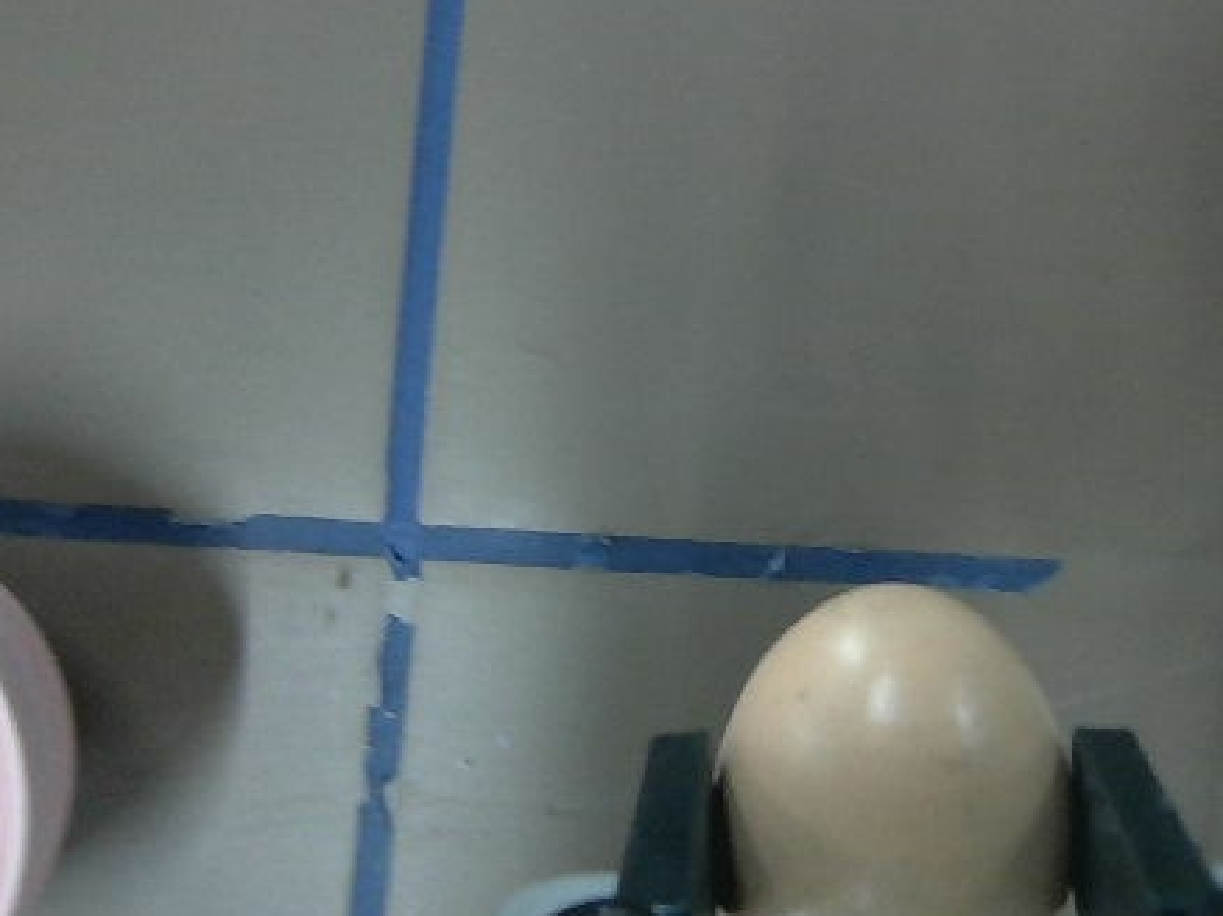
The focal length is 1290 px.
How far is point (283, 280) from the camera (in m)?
0.36
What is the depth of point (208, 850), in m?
0.36
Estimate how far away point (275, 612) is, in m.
0.36
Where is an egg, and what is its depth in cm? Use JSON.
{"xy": [889, 749], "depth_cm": 14.5}
